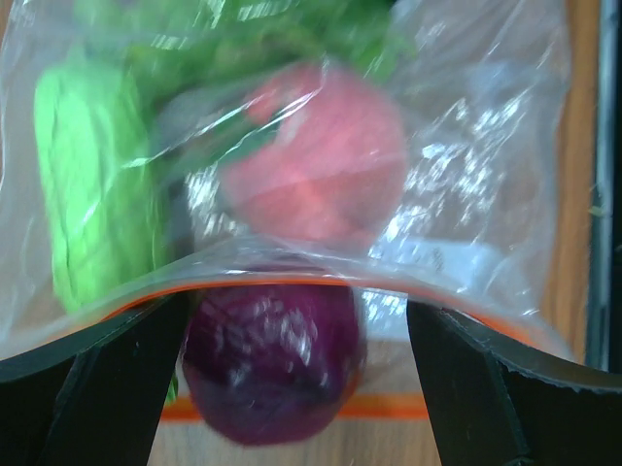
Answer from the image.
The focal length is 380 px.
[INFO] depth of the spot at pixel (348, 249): 18.0 centimeters
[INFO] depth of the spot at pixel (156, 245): 16.6 centimeters
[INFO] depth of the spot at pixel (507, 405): 7.2 centimeters
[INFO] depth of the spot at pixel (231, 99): 17.6 centimeters
